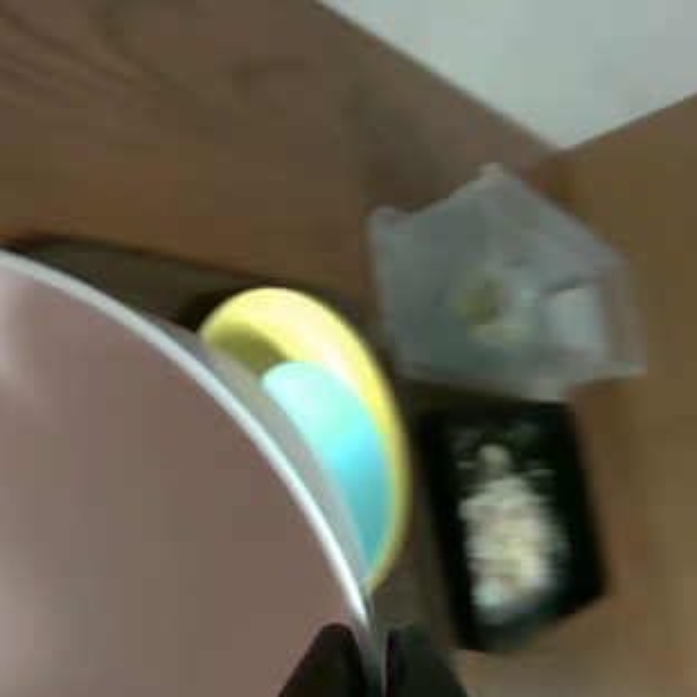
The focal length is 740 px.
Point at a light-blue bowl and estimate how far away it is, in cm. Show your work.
Position in the image: (325, 409)
Endpoints: (296, 362), (386, 527)
Span in the image = sqrt((386 - 296)^2 + (527 - 362)^2) = 188 px
Physical span: about 11.6 cm
Depth = focal length * physical span / span in the image = 740 * 11.6 / 188 = 45.7 cm
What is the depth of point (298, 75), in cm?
54.1
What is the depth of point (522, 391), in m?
0.720
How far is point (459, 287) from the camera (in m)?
0.598
